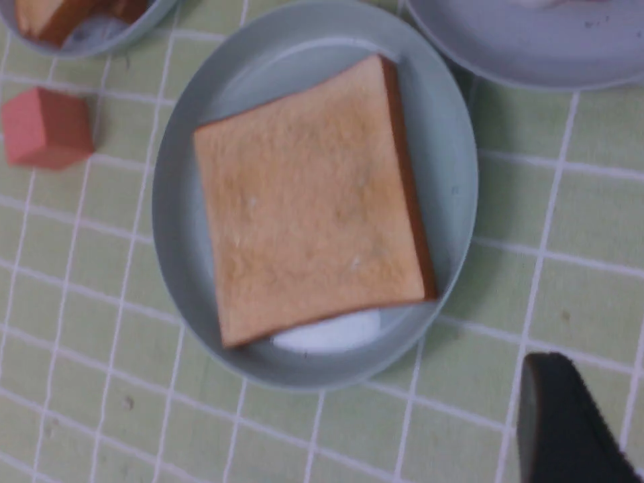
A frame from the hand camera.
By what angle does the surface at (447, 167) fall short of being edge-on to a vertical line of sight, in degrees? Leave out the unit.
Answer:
74
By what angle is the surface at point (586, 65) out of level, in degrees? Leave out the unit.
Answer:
28
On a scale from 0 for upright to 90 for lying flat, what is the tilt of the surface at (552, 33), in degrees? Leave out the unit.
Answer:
87
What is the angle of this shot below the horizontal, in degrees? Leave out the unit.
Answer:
62
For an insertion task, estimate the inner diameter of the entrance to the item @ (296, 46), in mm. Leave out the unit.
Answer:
182
